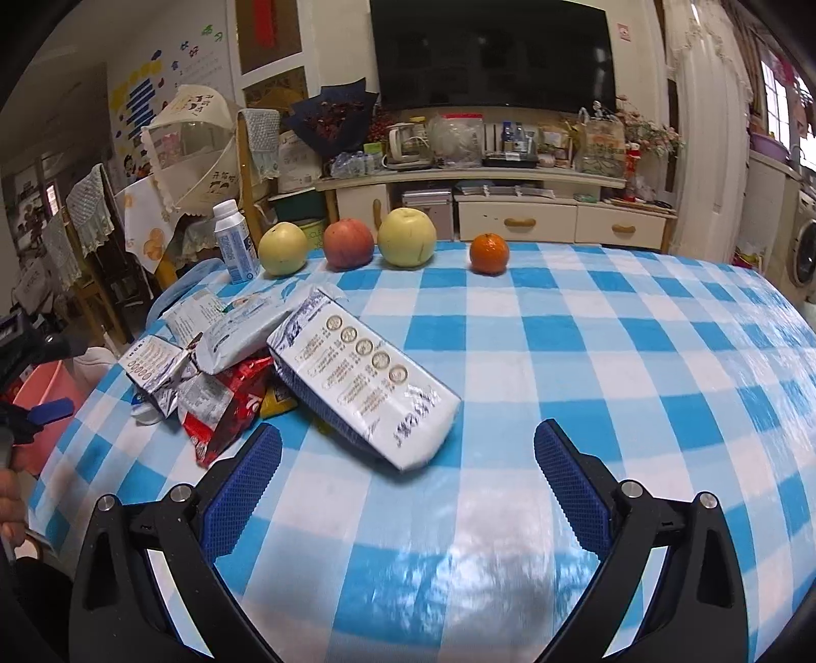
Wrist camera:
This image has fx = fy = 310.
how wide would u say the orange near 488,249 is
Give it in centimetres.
4.9 centimetres
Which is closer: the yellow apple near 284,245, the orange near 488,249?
The orange
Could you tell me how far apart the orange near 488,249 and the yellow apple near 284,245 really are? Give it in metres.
0.287 metres
